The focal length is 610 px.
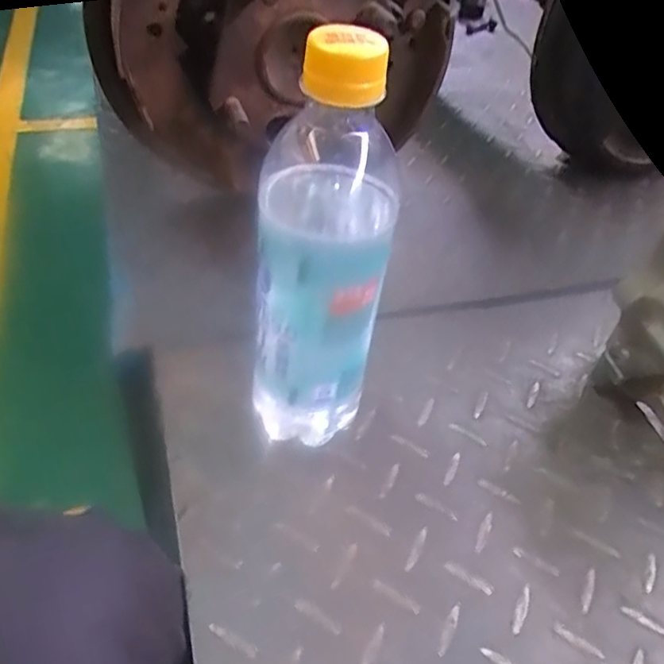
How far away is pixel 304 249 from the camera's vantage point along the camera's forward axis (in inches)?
9.87

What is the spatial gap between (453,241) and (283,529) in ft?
1.019

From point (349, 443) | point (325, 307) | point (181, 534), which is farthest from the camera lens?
point (349, 443)

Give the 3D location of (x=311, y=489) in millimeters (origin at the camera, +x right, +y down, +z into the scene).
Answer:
(-11, 83, 324)

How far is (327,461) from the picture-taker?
0.336 meters

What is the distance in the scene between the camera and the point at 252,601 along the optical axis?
280 mm

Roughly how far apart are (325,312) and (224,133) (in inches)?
9.52

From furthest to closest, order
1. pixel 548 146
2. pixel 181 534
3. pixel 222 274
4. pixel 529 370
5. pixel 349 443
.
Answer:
pixel 548 146 → pixel 222 274 → pixel 529 370 → pixel 349 443 → pixel 181 534

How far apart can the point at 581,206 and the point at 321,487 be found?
1.361 feet

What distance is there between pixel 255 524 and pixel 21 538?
11.0 centimetres

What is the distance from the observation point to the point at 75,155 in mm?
2172

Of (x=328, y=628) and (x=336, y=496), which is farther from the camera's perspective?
(x=336, y=496)

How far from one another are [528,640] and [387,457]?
11.2cm

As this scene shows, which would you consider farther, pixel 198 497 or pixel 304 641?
pixel 198 497

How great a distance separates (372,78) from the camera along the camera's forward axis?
0.225m

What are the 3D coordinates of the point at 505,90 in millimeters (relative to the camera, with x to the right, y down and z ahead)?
(227, -315, 800)

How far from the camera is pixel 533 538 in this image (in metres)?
0.319

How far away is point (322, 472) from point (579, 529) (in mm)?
141

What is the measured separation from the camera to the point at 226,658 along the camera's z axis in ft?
0.855

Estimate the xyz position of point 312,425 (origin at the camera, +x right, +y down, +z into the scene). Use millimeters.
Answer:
(-11, 52, 342)

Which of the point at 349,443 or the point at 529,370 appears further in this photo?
the point at 529,370

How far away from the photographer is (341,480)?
0.330 meters

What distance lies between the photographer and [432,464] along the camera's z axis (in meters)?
0.346
